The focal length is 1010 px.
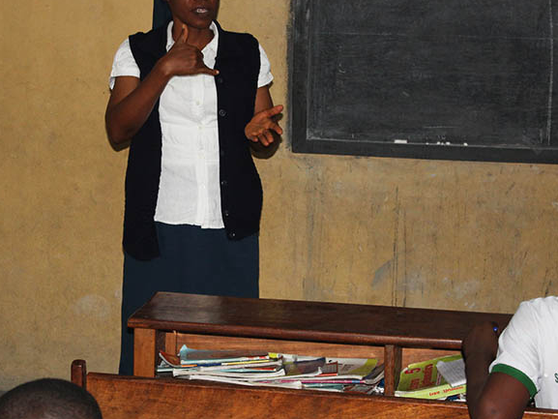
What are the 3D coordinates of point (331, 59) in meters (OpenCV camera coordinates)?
(0.20, -0.59, 3.95)

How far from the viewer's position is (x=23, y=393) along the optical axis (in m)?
1.29

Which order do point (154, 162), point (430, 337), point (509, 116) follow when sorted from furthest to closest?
point (509, 116), point (154, 162), point (430, 337)

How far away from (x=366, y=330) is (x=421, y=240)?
1688 mm

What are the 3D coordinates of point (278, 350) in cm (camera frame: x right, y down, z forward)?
(0, 38, 273)

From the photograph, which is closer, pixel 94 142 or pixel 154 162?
pixel 154 162

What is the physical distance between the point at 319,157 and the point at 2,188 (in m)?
1.34

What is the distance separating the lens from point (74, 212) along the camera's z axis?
13.7ft

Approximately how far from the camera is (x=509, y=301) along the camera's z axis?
157 inches

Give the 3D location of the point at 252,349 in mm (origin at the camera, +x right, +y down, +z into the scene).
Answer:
(-71, 380, 2722)

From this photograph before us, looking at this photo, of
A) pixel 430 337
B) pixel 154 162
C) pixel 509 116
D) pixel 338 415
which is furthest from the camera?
pixel 509 116

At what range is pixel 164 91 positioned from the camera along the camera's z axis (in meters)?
3.01

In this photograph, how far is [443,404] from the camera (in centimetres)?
170

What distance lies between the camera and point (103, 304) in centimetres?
420

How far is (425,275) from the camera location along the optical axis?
403 centimetres

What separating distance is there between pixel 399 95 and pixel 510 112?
419 millimetres

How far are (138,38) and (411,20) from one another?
1296 mm

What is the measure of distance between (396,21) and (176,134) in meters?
1.29

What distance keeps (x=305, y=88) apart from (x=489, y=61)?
705mm

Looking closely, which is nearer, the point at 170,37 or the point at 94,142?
the point at 170,37

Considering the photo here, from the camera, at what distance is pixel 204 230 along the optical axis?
3007 millimetres

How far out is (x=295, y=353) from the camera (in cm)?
271

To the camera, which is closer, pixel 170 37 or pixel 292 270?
pixel 170 37
